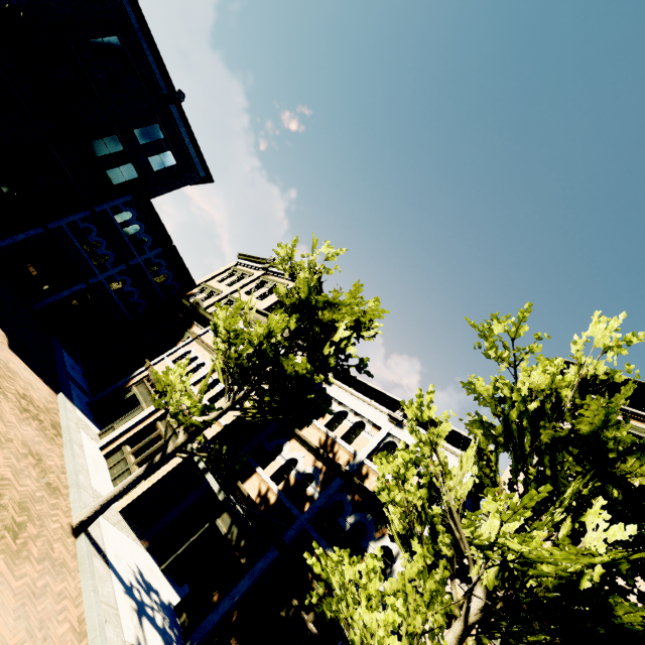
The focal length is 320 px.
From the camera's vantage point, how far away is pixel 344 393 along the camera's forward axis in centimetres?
1426

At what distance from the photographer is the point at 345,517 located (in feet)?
33.0

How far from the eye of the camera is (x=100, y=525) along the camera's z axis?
29.0ft

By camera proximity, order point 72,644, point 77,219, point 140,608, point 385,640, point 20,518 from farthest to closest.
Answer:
1. point 77,219
2. point 140,608
3. point 20,518
4. point 72,644
5. point 385,640

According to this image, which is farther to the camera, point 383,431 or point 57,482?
point 383,431

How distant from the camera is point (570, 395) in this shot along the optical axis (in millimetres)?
5859

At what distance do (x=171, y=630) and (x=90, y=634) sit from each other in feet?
11.4

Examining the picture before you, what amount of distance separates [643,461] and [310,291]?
8052 mm

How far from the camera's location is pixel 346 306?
9938 millimetres

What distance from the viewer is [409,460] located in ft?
20.7

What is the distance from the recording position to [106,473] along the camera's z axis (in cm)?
1204

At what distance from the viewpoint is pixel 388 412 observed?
492 inches

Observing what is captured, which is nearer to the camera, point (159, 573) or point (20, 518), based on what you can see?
point (20, 518)

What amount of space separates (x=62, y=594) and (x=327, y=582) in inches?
196

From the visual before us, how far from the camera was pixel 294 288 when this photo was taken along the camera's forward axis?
11062mm

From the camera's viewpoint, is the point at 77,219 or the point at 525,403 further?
the point at 77,219

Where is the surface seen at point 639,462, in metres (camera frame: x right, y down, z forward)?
(5.26, 2.32, 5.36)

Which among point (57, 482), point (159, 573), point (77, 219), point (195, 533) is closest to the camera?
point (57, 482)

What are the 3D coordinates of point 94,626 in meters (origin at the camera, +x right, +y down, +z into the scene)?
(-4.27, 5.69, 6.04)

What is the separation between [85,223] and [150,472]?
20.1 m

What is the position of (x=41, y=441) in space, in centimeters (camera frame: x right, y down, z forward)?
(-822, 350, 945)

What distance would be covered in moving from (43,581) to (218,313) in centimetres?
598

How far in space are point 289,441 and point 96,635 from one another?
775 centimetres
